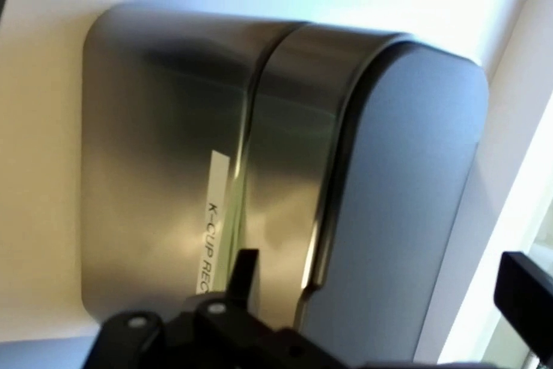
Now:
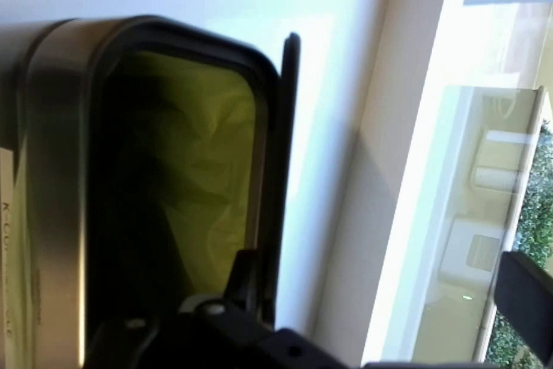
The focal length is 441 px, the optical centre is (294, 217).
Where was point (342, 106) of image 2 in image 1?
hidden
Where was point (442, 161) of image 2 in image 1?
[546, 182]
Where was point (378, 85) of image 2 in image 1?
[498, 96]
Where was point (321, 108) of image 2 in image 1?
hidden
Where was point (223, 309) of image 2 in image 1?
on the gripper
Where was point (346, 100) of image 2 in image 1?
hidden
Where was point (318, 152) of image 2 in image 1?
hidden
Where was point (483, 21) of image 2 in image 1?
out of view
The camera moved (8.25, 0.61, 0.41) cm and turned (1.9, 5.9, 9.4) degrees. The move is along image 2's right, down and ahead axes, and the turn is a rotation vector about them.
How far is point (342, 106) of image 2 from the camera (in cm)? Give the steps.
Same point in image 1: hidden, so can't triangulate
Depth by eye ≈ 74.5 cm
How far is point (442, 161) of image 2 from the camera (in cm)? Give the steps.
Same point in image 1: (546, 182)
Lens distortion: small
Without the rotation = (546, 182) rotated by (-1.9, -5.9, -9.4) degrees = (481, 163)
Parallax in x = 481 - 442 = 39 px
Pixels from centre = 481 - 294 = 187 px
Depth = (focal length × move right - pixels from centre × move ahead) / parallax = (441 × 8.25 - 187 × 0.41) / 39 = (3638.25 - 76.67) / 39 = 3561.58 / 39 = 91.3 cm
